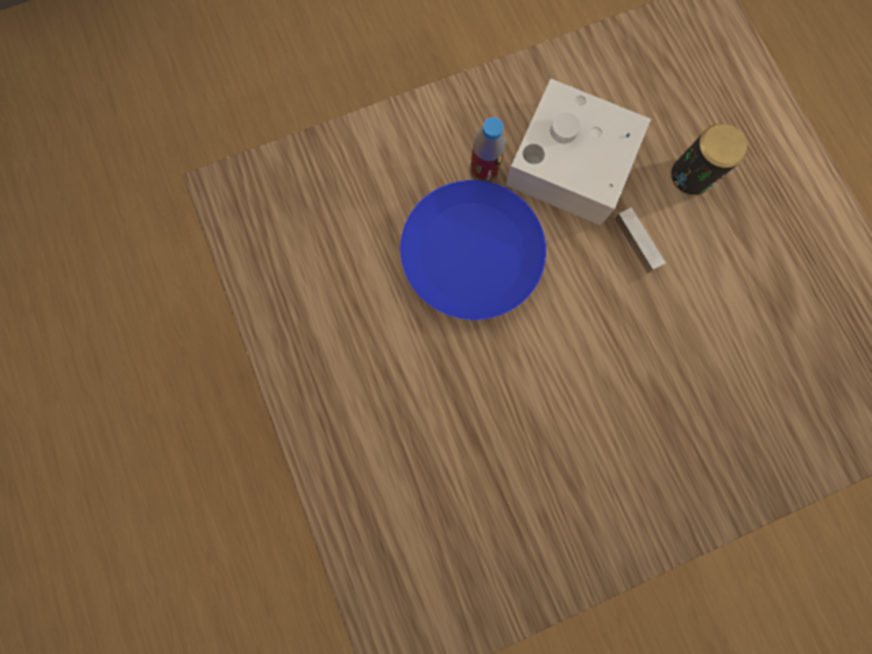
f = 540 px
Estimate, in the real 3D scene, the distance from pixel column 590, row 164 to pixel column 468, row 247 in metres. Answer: 0.236 m.
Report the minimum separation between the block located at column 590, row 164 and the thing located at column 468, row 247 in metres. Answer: 0.014 m.
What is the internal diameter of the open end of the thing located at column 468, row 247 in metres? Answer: 0.235 m.
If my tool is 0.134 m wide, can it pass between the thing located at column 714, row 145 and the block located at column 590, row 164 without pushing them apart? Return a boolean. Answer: False
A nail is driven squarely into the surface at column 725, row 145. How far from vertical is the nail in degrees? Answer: 0 deg.
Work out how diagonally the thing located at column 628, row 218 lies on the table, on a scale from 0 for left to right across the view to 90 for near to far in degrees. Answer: 63 deg.
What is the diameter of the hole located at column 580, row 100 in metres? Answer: 0.018 m.
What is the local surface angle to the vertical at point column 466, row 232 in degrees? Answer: 90 deg.
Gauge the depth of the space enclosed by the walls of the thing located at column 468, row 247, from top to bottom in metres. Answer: 0.020 m.
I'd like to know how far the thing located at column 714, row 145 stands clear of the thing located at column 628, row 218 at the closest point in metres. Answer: 0.099 m.
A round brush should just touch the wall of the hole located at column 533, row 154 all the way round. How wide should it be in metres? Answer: 0.036 m.
